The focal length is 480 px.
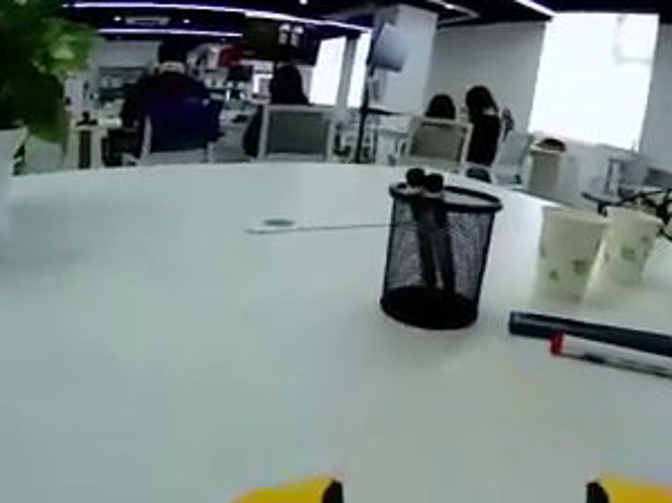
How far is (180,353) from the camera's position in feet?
0.977

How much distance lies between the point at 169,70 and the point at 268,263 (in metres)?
2.431

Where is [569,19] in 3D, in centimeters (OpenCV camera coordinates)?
(265.3, -291.0, 478.3)

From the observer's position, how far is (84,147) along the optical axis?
279.1 centimetres

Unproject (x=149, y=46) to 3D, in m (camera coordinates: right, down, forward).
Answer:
(-2.761, -2.829, 5.907)

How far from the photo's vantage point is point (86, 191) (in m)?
0.767

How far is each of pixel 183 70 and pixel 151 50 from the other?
427.5 cm

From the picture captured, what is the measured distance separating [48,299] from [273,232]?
0.967ft

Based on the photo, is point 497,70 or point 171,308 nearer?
point 171,308

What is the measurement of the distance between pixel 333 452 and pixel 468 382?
0.358ft

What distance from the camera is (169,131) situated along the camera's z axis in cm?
245.3

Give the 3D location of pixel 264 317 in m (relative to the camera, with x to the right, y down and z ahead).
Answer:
(-0.055, 0.049, 0.356)

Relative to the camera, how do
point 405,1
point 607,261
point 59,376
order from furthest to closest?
point 405,1, point 607,261, point 59,376

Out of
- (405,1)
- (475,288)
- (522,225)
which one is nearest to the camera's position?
(475,288)

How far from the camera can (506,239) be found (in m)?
0.655

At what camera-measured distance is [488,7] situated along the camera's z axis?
5.228m

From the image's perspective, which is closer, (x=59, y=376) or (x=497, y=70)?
(x=59, y=376)

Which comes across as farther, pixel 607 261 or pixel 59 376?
pixel 607 261

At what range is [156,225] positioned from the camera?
586 mm

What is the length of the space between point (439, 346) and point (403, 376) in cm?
5.2

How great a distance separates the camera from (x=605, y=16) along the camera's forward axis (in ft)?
14.388

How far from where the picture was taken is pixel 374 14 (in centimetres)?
579.6

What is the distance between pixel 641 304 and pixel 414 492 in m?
0.385
